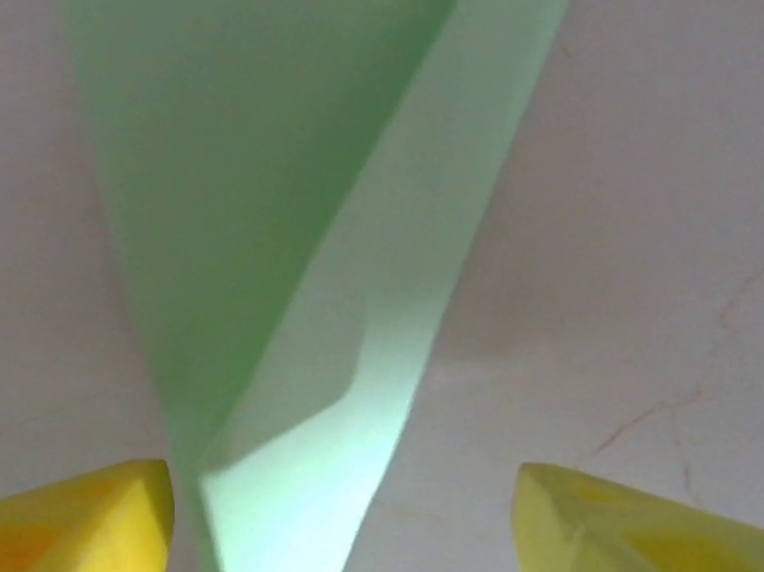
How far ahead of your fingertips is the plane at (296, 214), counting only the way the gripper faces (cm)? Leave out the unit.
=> 3
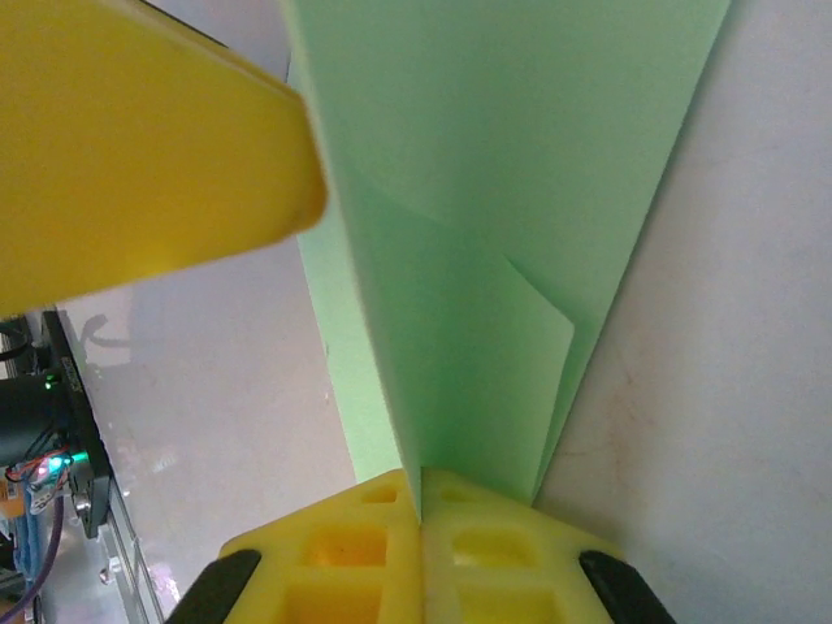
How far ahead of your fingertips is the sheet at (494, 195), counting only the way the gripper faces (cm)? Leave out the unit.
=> 1
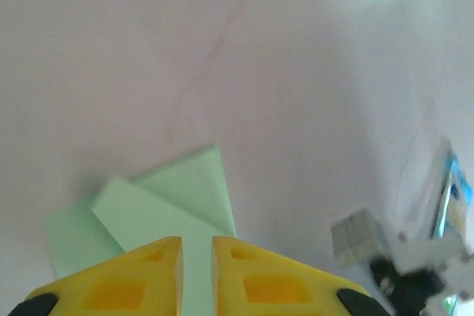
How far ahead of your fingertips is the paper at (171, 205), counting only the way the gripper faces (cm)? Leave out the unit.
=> 8
